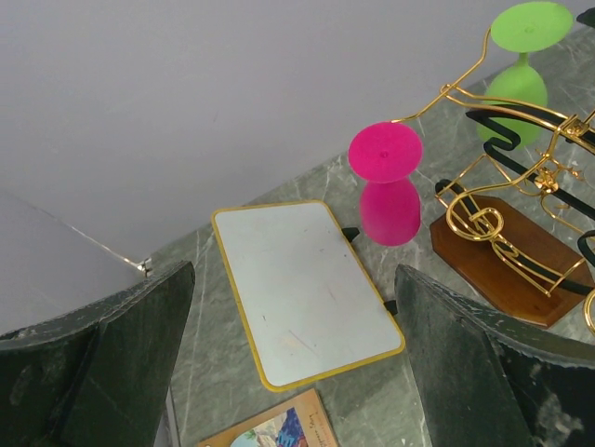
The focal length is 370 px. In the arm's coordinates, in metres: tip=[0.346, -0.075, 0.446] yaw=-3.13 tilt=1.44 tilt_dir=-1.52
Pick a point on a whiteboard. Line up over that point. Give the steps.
Whiteboard: pixel (317, 320)
Where the gripper would land: (391, 401)
Offset right in the image ≈ -0.080 m
Offset up in the image ≈ 0.094 m
Image right, in the arm's axes = (cos(yaw), sin(yaw)) = (cos(-3.13), sin(-3.13)) = (-1.000, -0.012)
Image up, in the arm's axes = (-sin(yaw), cos(yaw)) = (0.012, -1.000)
Move = offset right · image right + offset up · image up = -0.080 · (-1.000, -0.012) + 0.094 · (0.012, -1.000) = (0.081, -0.093) m
Target = tip + move = (0.346, -0.075) + (0.081, -0.093) = (0.427, -0.168) m
Length of the move = √(0.081² + (-0.093)²) = 0.123 m
Lined up before moving (within 0.02 m)? 0.123 ≥ 0.02, so no
